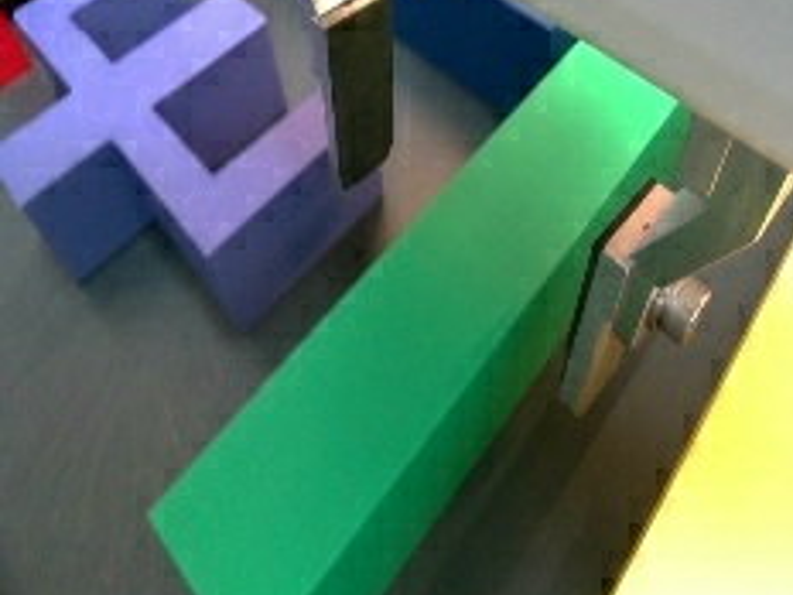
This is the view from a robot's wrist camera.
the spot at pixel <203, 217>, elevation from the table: 3.0cm
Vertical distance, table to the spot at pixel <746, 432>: 5.3cm
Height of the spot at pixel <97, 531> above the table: 0.0cm
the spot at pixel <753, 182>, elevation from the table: 8.2cm
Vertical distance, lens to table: 14.2cm
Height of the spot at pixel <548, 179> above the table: 3.6cm
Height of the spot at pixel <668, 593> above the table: 5.4cm
